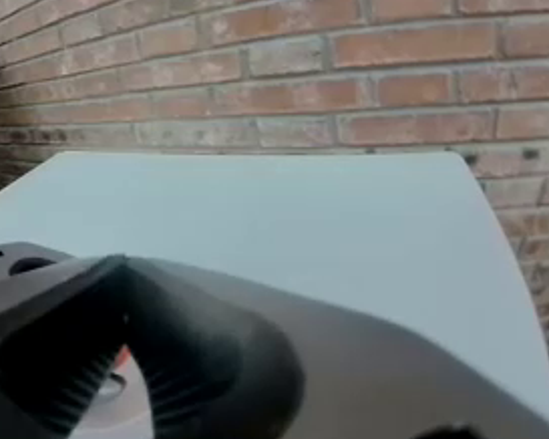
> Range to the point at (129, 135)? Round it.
~53 centimetres
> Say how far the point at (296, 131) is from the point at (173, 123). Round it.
~21 centimetres
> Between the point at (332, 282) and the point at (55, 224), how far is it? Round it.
~39 centimetres
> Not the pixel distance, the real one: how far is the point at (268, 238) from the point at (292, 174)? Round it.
~13 centimetres
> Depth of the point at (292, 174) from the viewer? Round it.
~46 centimetres
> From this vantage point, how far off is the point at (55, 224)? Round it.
~39 centimetres
